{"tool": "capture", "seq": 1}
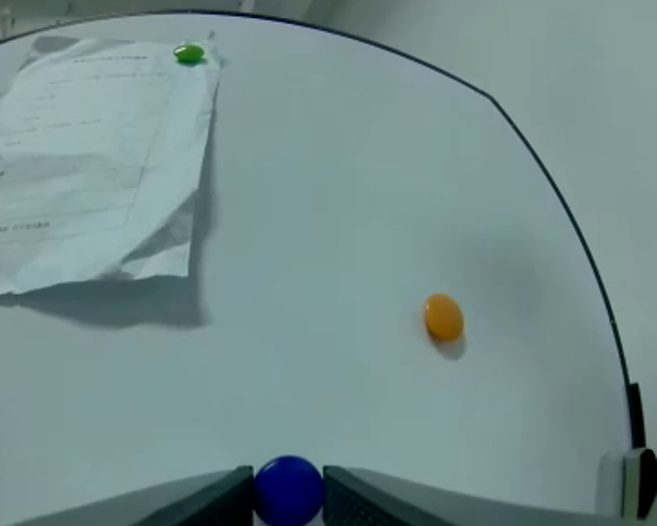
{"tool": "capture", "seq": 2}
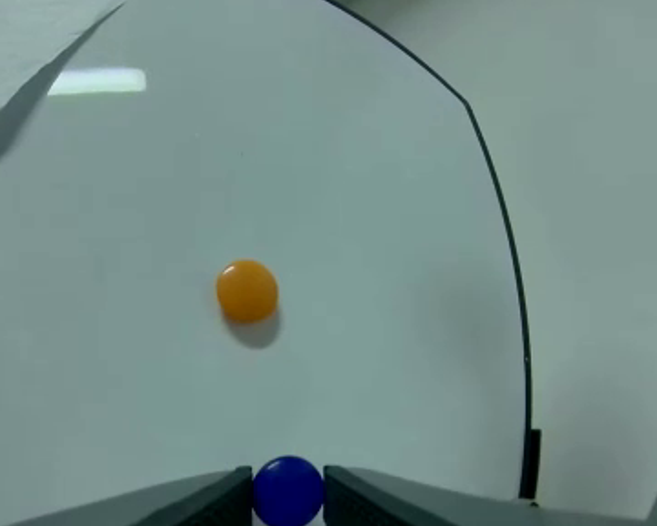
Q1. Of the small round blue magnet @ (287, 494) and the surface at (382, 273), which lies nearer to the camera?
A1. small round blue magnet @ (287, 494)

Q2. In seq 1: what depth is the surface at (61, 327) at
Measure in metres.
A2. 0.088

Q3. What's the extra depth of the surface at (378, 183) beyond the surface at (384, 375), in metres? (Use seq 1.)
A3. 0.077

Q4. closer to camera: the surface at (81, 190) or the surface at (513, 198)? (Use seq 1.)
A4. surface at (81, 190)

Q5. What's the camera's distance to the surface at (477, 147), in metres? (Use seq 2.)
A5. 0.433

